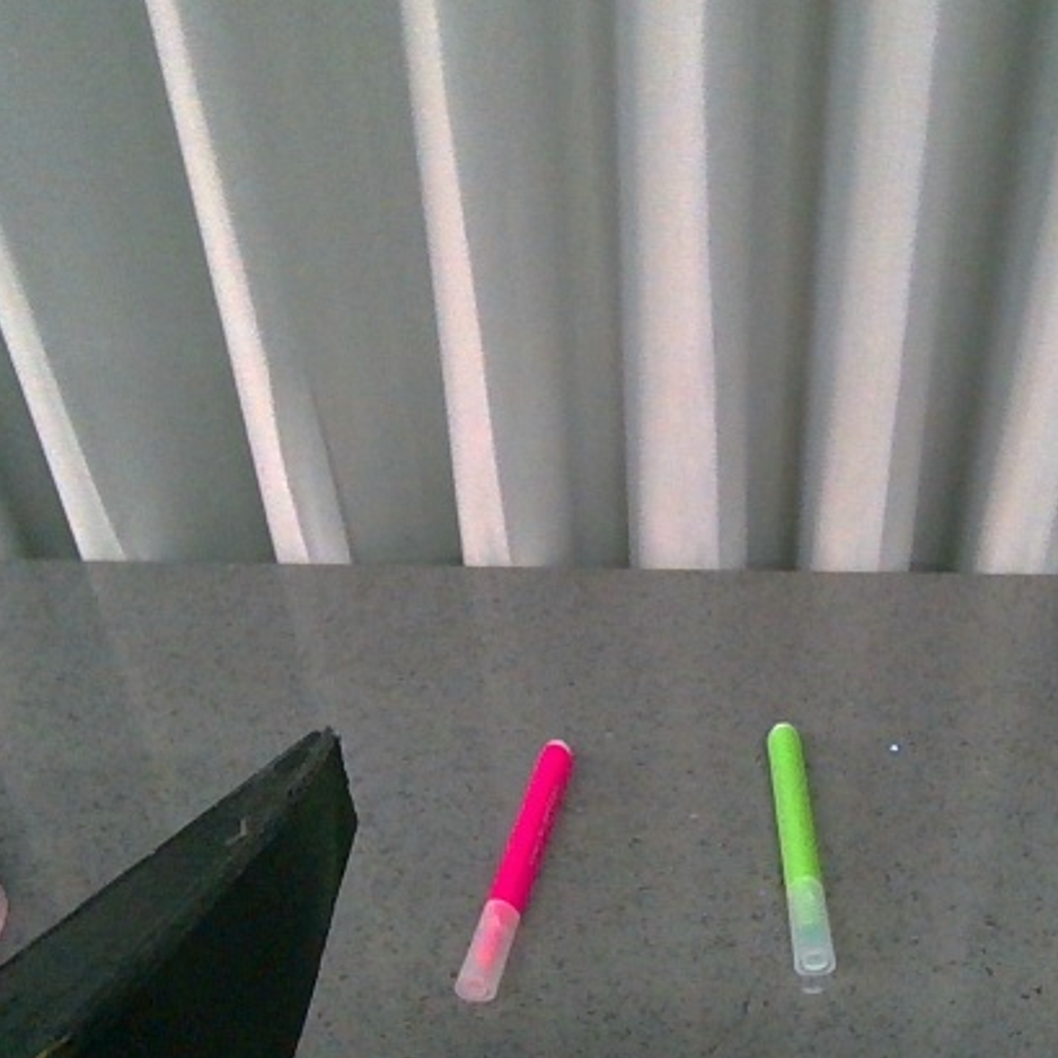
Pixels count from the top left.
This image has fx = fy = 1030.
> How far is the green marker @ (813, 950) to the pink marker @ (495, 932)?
12.4 centimeters
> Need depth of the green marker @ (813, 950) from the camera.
39.7 centimeters
